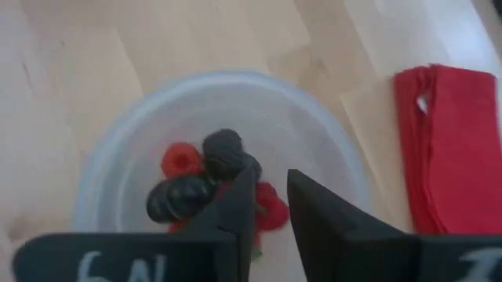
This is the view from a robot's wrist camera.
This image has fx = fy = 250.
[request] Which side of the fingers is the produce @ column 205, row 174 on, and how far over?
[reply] left by 3.8 centimetres
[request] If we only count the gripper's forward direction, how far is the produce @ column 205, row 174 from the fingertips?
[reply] 3.8 centimetres
